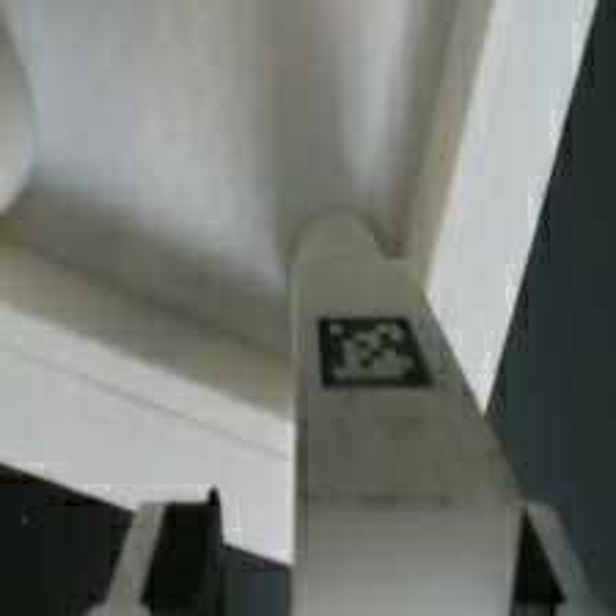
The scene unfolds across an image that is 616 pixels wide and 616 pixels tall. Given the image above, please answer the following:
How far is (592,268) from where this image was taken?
160 millimetres

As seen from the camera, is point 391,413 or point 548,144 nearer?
point 391,413

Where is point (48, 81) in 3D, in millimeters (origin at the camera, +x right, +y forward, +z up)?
(-79, 130, 37)

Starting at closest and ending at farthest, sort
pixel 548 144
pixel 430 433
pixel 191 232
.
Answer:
pixel 430 433 → pixel 548 144 → pixel 191 232

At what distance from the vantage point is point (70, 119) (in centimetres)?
13.3

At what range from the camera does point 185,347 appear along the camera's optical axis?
0.443 ft

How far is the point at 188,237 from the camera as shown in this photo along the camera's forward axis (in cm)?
14.2

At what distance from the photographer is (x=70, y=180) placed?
0.136m

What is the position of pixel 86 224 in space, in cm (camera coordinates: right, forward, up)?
(-7.2, 13.9, 1.4)

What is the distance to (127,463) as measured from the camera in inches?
5.04

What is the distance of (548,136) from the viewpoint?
119mm

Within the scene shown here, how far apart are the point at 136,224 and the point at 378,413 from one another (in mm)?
100

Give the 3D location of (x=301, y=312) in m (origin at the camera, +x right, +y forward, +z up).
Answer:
(-0.003, 0.100, -0.001)

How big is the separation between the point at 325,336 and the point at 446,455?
0.033 m

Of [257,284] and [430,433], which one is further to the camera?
[257,284]

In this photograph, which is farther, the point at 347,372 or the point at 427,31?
the point at 427,31

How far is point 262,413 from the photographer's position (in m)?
0.129

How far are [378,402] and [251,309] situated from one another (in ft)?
0.273

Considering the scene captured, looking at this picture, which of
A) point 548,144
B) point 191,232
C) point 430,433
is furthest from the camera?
point 191,232

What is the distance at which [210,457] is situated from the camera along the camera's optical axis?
0.130 meters

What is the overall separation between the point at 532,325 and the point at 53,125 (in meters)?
0.167

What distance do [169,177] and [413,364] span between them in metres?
0.091

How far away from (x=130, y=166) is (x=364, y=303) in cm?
8.1
